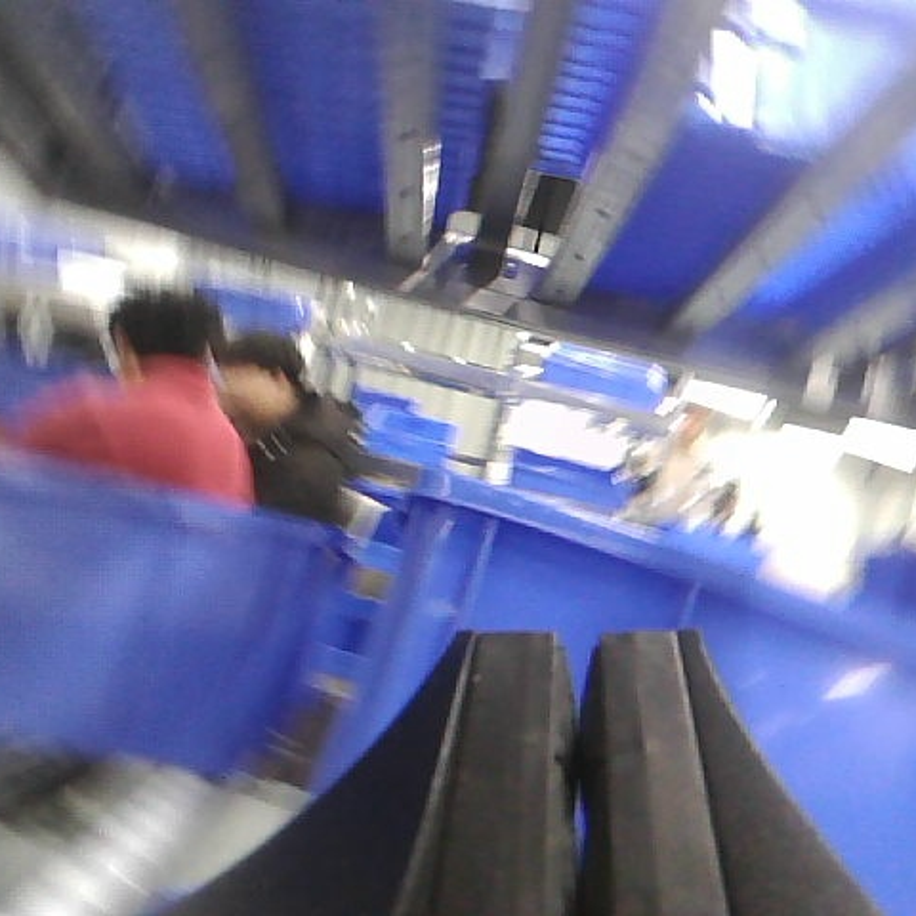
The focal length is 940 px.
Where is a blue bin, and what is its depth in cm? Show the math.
Pixel: (147, 619)
Edges: (110, 752), (165, 491)
Apparent size = sqrt((165 - 110)**2 + (752 - 491)**2) = 267 px
True size ~ 18.5 cm
Distance from the camera = focal length * true size / apparent size = 940 * 18.5 / 267 = 65.1 cm
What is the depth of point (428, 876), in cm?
7.4
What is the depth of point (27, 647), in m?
0.656
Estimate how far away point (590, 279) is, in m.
0.965
